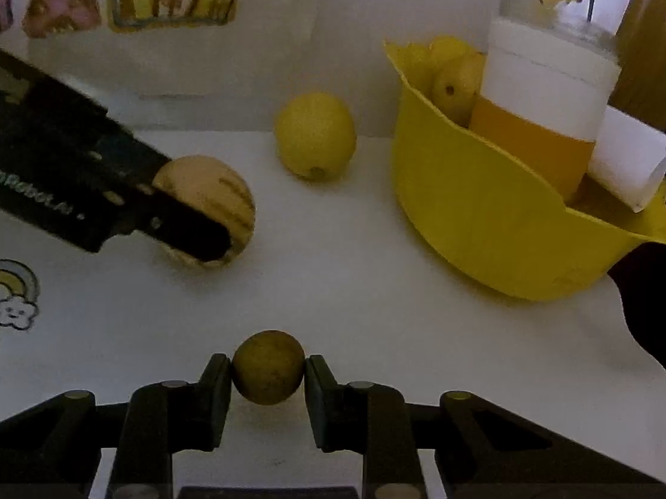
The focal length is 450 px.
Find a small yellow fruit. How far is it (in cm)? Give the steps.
Position in the image: (270, 358)
Edges: (268, 331), (268, 404)
Apparent span = 404 - 331 = 73 px
Actual span ≈ 2.1 cm
Distance from the camera = focal length * actual span / apparent span = 450 * 2.1 / 73 = 12.9 cm
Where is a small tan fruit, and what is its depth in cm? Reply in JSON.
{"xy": [457, 86], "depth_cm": 23.9}
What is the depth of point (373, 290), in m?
0.183
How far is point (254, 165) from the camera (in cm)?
23.3
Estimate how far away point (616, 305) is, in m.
0.208
